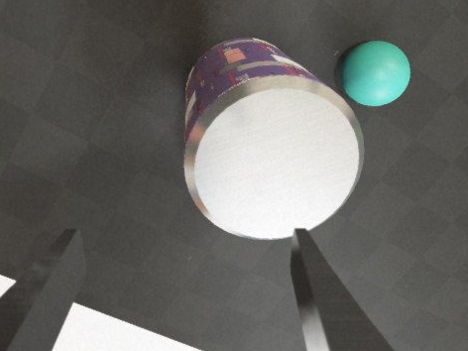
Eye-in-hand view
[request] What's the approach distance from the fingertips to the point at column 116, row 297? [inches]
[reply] 5.9 in
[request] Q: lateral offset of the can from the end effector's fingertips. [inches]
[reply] Right by 1.0 in
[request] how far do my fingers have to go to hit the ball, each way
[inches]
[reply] Right by 3.8 in, then up by 0.6 in, then forward by 5.1 in
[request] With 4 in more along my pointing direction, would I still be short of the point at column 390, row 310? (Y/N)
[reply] Y
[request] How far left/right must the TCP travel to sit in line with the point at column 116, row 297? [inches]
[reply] Left by 3.0 in
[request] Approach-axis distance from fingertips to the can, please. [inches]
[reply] 2.0 in
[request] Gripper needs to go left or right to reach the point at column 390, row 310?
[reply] Right
